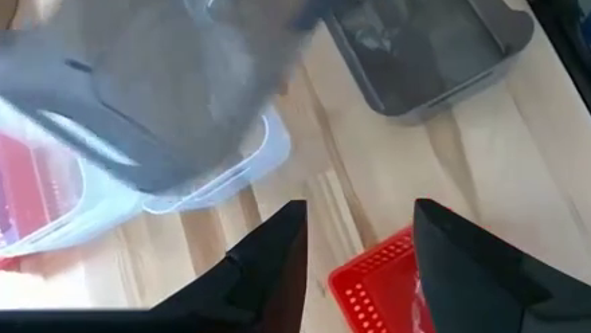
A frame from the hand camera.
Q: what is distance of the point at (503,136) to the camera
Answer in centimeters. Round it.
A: 38 centimeters.
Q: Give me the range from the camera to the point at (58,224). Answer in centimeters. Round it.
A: 41 centimeters.
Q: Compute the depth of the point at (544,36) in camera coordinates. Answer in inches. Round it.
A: 15 inches.
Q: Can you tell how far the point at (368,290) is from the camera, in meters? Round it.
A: 0.38 meters.
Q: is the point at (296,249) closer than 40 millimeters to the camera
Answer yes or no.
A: No.
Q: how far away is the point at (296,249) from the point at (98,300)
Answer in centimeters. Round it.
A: 48 centimeters.
